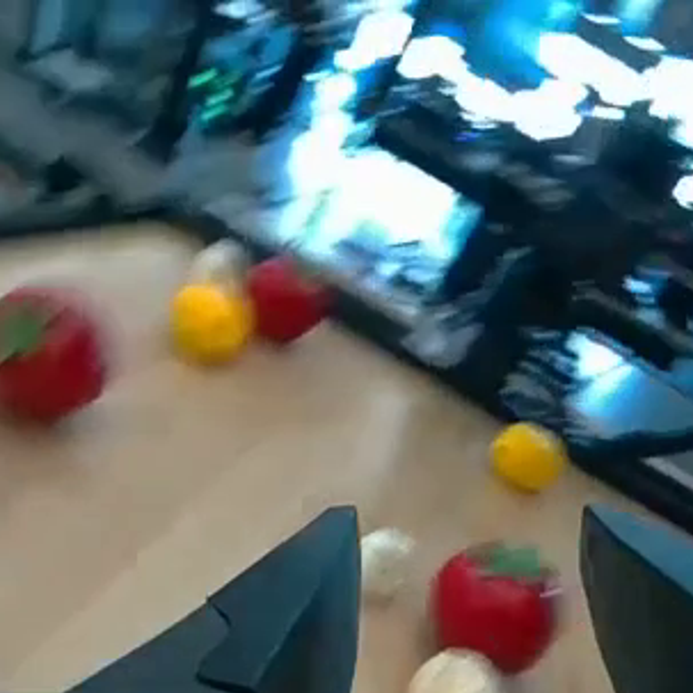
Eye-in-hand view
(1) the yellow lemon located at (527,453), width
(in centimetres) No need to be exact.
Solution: 6 cm wide.
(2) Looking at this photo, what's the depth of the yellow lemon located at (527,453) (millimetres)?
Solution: The depth is 606 mm.
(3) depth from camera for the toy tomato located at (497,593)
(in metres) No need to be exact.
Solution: 0.37 m from the camera.
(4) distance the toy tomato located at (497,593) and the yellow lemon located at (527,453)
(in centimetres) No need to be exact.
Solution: About 25 cm apart.
